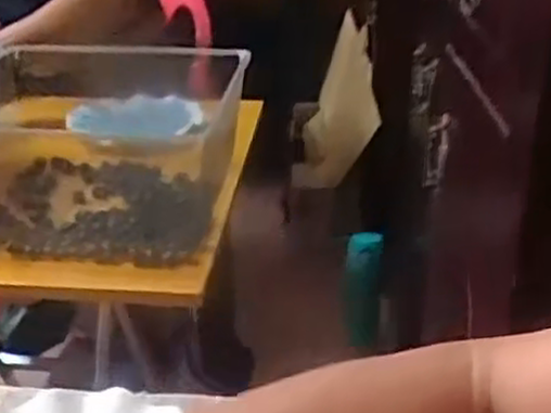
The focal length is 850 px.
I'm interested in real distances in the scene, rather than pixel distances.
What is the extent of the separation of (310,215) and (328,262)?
0.13 meters

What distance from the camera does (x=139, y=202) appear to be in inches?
37.83

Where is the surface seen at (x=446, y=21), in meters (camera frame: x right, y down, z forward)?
(0.293, -0.319, 1.515)

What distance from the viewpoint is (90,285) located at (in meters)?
0.81

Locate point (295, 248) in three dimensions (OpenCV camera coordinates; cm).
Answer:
(4.1, 9.3, 183.3)

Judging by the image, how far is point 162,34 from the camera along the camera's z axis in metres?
1.71

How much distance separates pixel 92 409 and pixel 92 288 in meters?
0.23

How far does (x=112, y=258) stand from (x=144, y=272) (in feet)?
0.13

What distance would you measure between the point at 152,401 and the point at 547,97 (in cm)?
42.8

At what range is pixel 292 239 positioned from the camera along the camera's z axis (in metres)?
1.82

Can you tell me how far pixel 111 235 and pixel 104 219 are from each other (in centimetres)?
2.9

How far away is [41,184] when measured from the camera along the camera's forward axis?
0.95m

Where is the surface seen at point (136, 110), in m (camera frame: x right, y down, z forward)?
(-0.199, -0.136, 1.198)

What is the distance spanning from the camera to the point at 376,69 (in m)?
1.60

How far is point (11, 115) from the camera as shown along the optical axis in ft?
4.01

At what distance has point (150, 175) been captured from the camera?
1015 mm

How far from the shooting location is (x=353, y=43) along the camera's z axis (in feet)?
6.18
